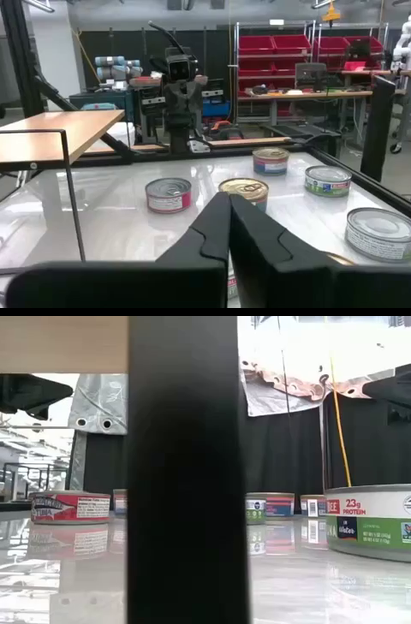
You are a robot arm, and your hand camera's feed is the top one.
Estimate the camera's range to the red label at (168, 195). -> 48 centimeters or so.
How much is the distance from the red label at (168, 195) to the surface at (287, 109)? -> About 352 centimeters apart.
Give the 3D distance separating the surface at (261, 213) and the surface at (51, 38). -> Just about 547 centimeters.
does the surface at (361, 20) sit further than 900 centimeters away from the lens
Answer yes or no. -> No.
What depth does the camera see the surface at (287, 109) at? -> 374 centimeters or so.
how much deeper in the frame is the surface at (399, 43) than the surface at (261, 213) -> Roughly 318 centimeters.
